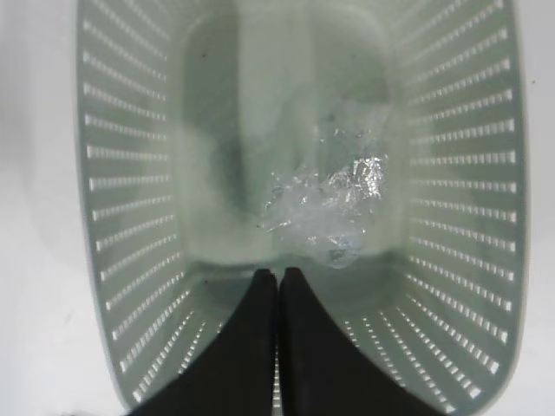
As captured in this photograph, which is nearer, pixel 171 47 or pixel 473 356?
pixel 473 356

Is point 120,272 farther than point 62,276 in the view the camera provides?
No

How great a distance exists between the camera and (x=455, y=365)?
174 millimetres

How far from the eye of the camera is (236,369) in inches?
2.82

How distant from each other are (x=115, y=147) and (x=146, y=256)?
0.052 metres

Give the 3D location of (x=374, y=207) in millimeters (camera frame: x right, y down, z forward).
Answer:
(54, 9, 241)

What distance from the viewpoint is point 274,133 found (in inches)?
9.36

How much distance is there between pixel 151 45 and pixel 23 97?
84mm

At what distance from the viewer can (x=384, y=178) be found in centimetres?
24.0

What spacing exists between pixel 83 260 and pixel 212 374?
19.8 cm

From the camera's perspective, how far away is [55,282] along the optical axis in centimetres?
24.1

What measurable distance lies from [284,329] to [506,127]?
0.121m

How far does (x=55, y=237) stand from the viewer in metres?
0.240

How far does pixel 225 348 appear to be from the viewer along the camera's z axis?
0.078m

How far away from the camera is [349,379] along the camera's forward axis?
0.068m

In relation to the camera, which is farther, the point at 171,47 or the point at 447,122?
the point at 171,47

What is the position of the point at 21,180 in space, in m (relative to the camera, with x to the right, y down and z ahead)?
(-0.143, -0.006, 0.238)
